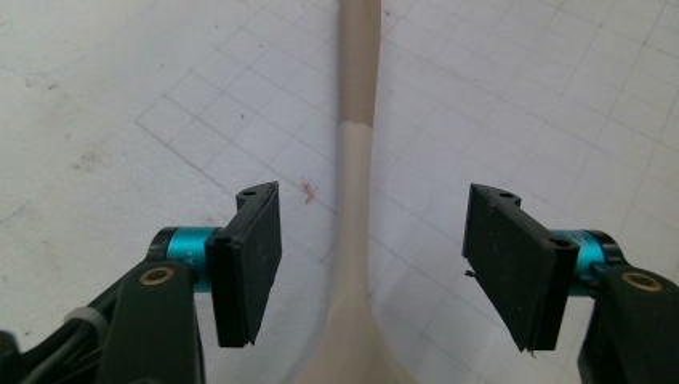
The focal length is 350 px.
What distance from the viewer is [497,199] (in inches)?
3.57

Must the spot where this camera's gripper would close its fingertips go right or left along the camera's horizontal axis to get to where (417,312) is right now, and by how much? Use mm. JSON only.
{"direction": "right", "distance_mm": 21}

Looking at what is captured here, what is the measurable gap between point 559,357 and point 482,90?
0.125 meters

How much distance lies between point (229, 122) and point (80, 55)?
0.333 feet

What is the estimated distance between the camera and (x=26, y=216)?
15.5 centimetres

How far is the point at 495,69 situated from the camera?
0.183m

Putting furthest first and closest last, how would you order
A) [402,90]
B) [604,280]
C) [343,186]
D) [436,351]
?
[402,90] > [343,186] > [436,351] > [604,280]

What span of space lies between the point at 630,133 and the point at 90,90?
0.900 ft

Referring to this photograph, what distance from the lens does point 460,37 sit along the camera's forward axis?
0.193 meters

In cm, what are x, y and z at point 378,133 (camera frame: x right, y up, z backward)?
(1.9, 2.8, -16.9)

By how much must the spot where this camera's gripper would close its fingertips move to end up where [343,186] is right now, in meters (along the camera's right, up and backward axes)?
(-0.008, 0.010, -0.044)

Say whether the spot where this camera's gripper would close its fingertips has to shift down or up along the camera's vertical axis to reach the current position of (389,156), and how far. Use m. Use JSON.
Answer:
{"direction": "up", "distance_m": 0.024}

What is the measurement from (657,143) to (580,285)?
143mm

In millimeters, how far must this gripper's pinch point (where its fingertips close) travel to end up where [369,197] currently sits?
42

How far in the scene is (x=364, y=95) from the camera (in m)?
0.175

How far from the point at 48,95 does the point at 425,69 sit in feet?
0.654

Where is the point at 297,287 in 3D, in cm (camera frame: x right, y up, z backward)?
(-1.7, -3.8, -14.0)

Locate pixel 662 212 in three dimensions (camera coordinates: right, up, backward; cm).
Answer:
(14.1, -0.9, -15.1)

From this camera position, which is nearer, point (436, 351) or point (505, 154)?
point (436, 351)

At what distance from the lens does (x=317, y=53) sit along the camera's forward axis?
19.0 centimetres

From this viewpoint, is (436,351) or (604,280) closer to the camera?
(604,280)

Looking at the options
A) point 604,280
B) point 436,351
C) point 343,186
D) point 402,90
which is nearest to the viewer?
point 604,280

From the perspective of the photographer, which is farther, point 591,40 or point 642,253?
point 591,40

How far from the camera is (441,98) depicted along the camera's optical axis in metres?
0.176

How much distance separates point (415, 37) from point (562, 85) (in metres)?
0.081

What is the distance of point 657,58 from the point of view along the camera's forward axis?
185 millimetres

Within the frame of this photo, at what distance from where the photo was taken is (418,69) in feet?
0.604
